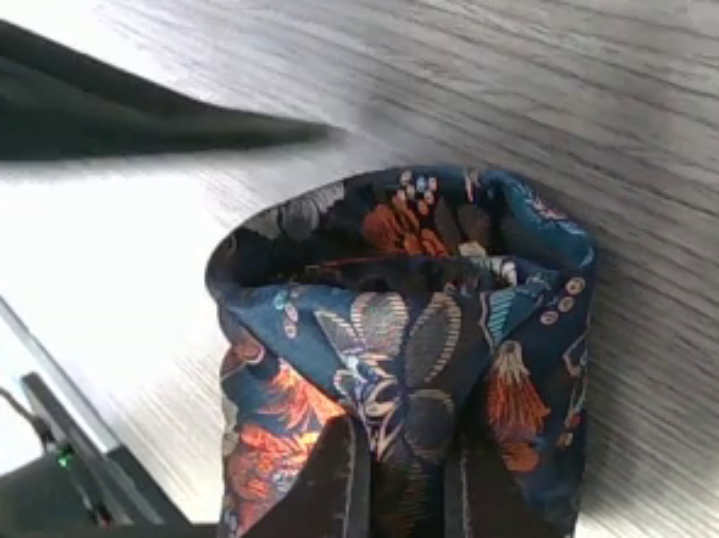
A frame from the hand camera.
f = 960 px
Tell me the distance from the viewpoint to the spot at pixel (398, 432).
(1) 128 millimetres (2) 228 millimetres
(1)
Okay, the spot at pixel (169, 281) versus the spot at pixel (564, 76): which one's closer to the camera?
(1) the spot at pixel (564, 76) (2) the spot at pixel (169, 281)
(1)
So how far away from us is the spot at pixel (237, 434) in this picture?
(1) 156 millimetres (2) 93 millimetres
(1)
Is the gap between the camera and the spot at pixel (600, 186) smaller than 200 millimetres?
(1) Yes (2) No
(1)
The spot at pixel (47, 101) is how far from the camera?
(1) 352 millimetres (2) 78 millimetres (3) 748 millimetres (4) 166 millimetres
(4)
